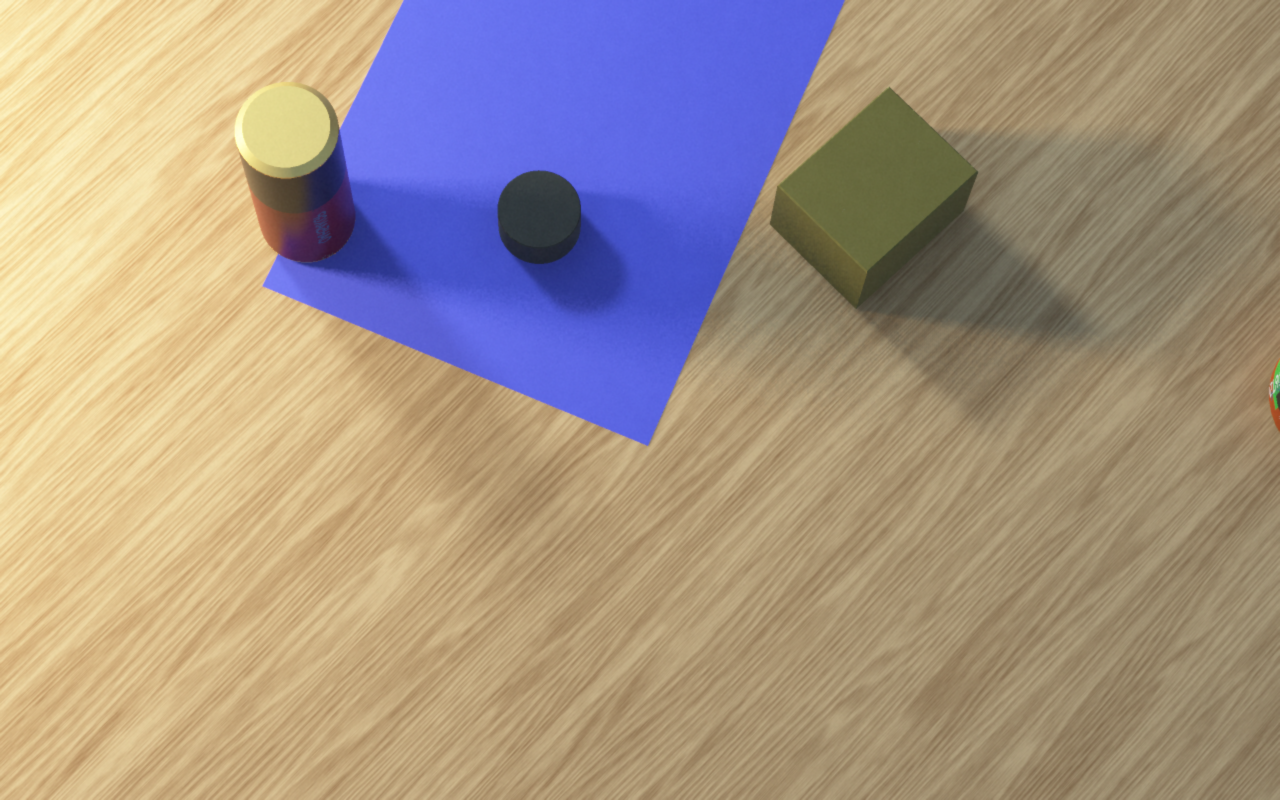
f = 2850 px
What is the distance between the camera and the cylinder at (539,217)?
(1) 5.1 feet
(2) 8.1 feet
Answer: (1)
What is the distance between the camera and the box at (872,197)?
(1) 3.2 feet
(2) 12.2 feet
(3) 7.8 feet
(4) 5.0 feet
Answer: (4)
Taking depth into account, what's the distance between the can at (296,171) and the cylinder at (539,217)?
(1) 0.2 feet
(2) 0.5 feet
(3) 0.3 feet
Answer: (2)
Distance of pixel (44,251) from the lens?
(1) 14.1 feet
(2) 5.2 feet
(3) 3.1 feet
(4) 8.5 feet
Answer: (2)
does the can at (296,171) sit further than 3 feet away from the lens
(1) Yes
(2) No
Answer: (1)
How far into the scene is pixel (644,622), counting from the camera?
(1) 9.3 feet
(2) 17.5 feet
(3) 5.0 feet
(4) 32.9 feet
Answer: (3)
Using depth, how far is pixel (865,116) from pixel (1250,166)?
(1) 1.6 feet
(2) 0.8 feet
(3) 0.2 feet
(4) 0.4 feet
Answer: (2)
